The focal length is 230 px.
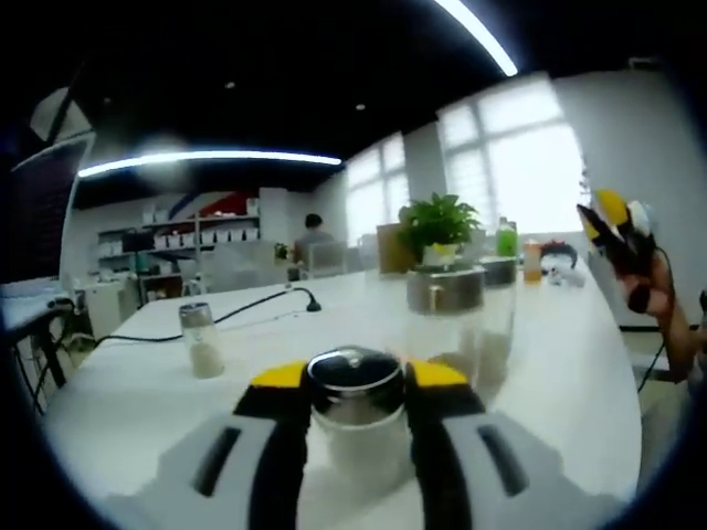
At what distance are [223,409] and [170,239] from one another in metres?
5.08

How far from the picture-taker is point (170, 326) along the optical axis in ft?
1.29

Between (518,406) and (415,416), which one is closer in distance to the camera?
(415,416)

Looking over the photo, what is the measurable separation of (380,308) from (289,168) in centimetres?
497.0

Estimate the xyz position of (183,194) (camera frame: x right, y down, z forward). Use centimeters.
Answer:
(-387.2, -148.2, 385.7)

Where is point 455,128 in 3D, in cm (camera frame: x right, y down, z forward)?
(121.2, -168.3, 238.2)

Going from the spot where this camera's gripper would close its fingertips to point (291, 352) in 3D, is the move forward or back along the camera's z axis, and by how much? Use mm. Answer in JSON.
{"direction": "forward", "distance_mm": 178}

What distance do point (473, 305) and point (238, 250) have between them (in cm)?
149.3

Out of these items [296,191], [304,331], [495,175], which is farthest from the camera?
[296,191]

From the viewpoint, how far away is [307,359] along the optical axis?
0.28 m

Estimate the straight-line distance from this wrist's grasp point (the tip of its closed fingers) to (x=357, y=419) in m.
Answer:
0.04

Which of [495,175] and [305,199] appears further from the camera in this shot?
[305,199]

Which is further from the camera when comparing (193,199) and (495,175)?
(193,199)

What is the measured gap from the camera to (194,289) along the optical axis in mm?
2124

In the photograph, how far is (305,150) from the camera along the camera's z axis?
3.89 m

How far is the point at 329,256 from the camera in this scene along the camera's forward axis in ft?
7.58

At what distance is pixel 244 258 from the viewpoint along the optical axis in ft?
4.45

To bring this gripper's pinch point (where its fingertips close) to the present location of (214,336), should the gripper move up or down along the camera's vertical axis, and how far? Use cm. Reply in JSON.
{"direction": "down", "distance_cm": 4.1}

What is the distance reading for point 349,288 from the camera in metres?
0.81

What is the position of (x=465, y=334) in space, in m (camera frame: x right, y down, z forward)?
(0.067, 0.045, 0.130)

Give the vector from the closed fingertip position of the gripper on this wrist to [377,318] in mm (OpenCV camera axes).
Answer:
(37, 60, 319)

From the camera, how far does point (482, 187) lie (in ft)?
7.42

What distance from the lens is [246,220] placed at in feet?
15.03

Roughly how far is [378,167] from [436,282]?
3.87 metres

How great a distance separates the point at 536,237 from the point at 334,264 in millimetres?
2103

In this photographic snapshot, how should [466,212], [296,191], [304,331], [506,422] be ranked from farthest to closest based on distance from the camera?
[296,191] > [466,212] > [304,331] > [506,422]

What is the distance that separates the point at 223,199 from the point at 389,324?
5201 mm
